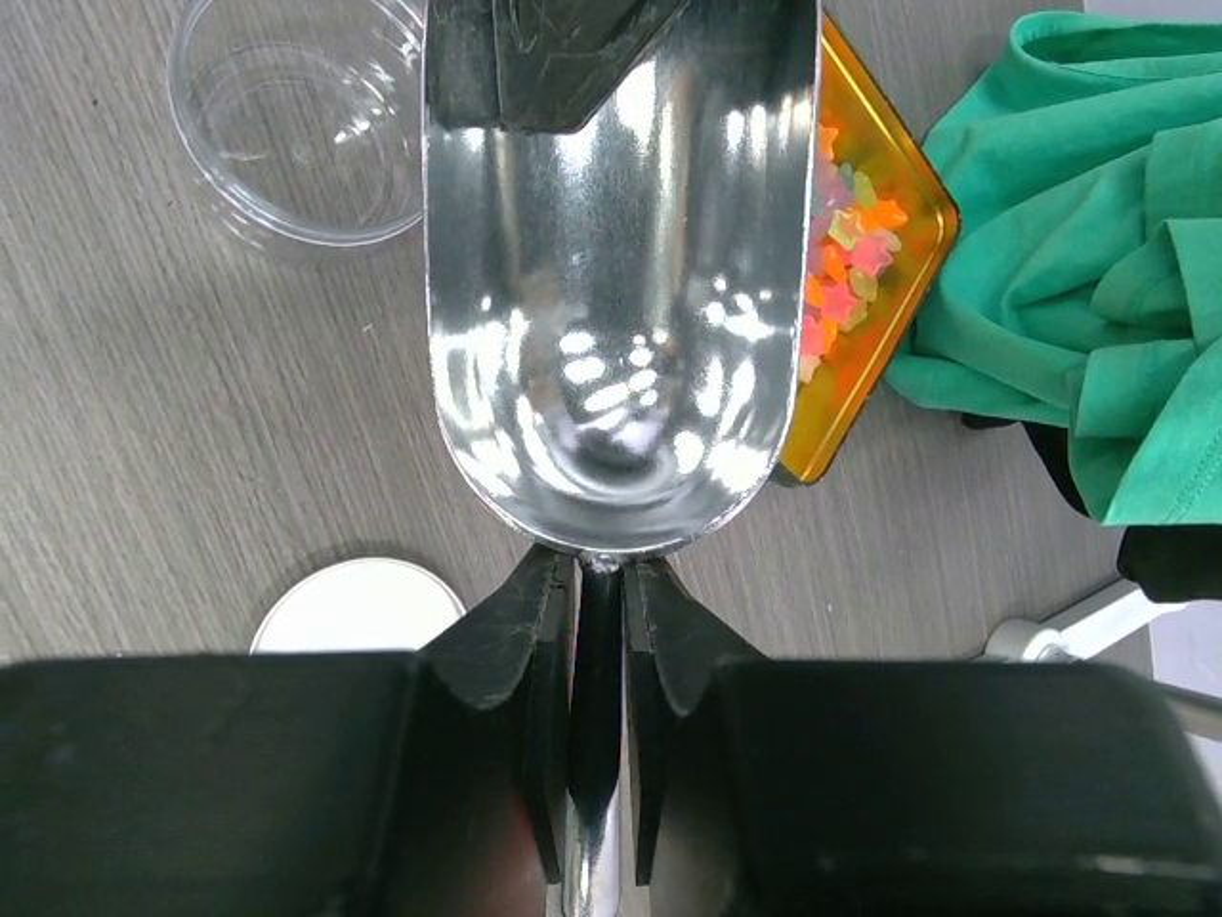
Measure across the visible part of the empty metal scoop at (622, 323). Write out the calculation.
Physical size ≈ 7.2 cm
Opposite edges: (622, 81), (622, 556)
Size in pixels = 556 - 81 = 475 px
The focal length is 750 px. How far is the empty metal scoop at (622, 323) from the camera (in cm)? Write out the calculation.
Depth = focal length * physical size / size in pixels = 750 * 7.2 / 475 = 11.4 cm
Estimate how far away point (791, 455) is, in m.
0.353
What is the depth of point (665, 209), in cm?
11.4
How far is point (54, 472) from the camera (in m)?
0.241
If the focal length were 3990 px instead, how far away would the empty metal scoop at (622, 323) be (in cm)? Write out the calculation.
Depth = focal length * physical size / size in pixels = 3990 * 7.2 / 475 = 60.5 cm
